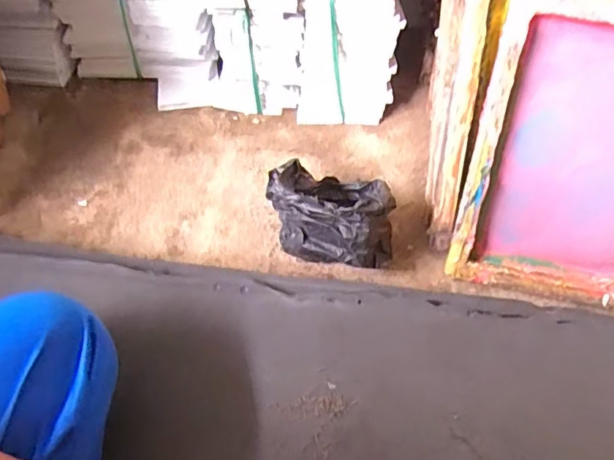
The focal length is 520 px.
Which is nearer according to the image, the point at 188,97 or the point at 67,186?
the point at 67,186

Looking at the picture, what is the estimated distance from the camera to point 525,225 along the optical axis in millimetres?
728

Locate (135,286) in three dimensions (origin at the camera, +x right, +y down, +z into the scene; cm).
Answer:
(-21.5, 7.1, 67.4)

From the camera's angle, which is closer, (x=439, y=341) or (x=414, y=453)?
(x=414, y=453)

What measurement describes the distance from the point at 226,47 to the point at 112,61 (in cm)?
25.9

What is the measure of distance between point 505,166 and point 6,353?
0.61 meters

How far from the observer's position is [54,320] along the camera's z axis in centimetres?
51.4

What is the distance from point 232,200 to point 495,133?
16.31 inches

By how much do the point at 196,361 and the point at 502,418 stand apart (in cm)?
35.5

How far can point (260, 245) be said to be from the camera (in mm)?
798

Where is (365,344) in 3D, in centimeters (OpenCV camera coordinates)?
(7.1, 13.7, 62.8)

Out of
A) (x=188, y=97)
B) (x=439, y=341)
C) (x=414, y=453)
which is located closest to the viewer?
(x=414, y=453)

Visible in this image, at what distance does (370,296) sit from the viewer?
2.137ft

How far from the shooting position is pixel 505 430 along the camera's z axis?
1.883ft

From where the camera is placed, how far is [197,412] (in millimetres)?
600

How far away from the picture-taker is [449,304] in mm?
644

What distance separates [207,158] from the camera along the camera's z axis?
904 mm

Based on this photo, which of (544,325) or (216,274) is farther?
(216,274)

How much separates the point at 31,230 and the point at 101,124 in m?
0.29

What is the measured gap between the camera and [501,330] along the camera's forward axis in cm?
62.6

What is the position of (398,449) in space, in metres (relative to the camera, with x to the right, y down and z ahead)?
(0.101, 0.239, 0.574)

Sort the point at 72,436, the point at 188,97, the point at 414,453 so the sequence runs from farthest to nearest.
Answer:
the point at 188,97, the point at 414,453, the point at 72,436

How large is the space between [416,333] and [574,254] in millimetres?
278
